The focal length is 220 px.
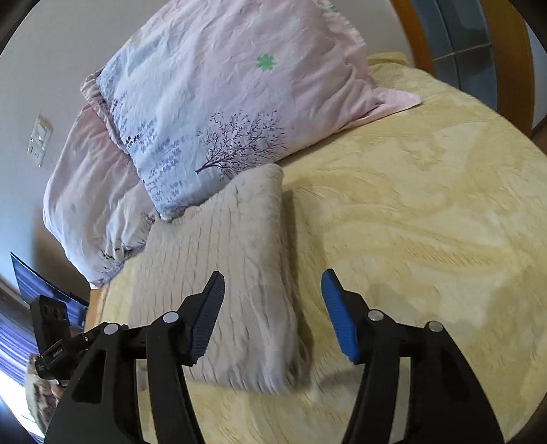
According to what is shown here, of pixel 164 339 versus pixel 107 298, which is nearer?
pixel 164 339

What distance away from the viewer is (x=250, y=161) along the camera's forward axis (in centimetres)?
27.9

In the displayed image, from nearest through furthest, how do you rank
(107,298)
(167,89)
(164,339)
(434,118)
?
(164,339)
(434,118)
(167,89)
(107,298)

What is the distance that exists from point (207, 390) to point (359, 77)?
42.4 cm

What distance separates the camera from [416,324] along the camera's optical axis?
106mm

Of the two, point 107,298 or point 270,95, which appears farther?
point 107,298

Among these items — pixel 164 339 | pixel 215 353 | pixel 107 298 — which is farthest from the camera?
pixel 107 298

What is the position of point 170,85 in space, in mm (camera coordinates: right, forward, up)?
(-145, 231, 192)

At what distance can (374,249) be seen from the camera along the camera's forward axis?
0.16 metres

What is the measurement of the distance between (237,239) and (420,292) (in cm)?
15.5

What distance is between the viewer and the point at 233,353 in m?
0.13

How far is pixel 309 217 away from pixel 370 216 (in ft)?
0.20

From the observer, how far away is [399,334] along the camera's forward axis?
6.2cm

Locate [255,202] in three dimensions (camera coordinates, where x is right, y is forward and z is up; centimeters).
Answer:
(-1.7, 20.2, 1.9)

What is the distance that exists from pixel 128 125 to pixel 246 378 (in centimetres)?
40.0

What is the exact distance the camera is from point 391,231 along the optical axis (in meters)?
0.16

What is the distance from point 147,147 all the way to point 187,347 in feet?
1.08

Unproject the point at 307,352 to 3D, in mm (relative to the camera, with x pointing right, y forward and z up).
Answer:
(25, 138, -98)

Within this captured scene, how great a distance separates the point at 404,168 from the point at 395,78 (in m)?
0.23

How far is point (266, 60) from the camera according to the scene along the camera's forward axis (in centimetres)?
20.3

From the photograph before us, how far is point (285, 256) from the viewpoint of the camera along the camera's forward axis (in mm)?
182

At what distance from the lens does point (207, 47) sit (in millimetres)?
199

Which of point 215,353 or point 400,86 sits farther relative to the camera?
point 400,86
